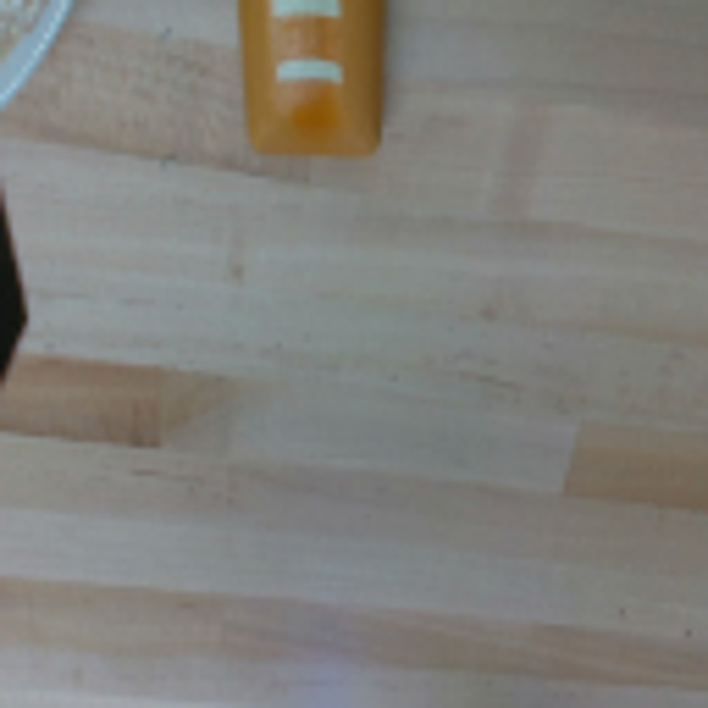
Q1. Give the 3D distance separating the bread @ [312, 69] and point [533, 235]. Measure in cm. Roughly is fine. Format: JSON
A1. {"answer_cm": 11}

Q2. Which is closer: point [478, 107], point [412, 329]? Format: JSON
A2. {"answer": "point [478, 107]"}

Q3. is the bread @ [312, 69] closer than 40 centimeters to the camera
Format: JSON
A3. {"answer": true}

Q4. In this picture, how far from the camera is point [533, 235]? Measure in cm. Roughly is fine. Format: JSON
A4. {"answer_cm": 28}

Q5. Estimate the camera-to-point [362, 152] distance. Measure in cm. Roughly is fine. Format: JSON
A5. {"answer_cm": 24}

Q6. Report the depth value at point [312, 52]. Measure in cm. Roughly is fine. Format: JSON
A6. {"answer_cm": 23}

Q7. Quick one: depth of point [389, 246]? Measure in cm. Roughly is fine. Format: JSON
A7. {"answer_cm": 28}

